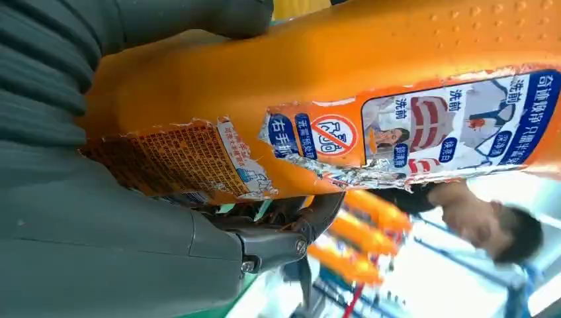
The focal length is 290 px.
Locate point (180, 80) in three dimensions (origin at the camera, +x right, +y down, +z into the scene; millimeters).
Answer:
(-42, -34, 121)

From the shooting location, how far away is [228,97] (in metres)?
0.116

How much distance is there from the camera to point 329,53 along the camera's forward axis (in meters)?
0.105

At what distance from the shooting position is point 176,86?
122 millimetres

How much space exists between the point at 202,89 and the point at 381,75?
0.233 feet

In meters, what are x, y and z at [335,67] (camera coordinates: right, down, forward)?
(0.021, -0.035, 0.107)

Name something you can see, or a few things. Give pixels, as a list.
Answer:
- label (410, 126)

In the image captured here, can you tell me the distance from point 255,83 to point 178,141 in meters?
0.044

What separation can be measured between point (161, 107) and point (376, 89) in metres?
0.089

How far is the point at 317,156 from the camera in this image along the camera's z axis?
12.5cm

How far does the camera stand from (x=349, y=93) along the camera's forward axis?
0.108m

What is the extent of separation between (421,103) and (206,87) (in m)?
0.085

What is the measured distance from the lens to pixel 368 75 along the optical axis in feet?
0.344

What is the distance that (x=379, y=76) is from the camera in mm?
104

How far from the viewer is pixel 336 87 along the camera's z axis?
10.8 cm
